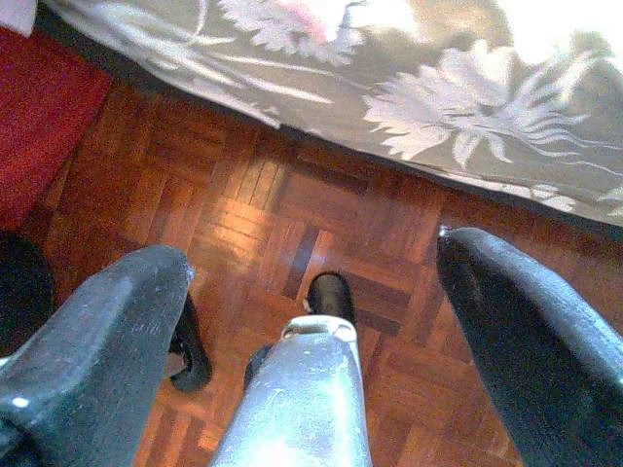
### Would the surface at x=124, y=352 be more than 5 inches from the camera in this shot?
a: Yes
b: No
b

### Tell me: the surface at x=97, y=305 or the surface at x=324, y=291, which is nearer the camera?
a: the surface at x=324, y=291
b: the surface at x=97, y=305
b

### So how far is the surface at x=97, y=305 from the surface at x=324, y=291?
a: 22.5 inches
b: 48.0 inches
a

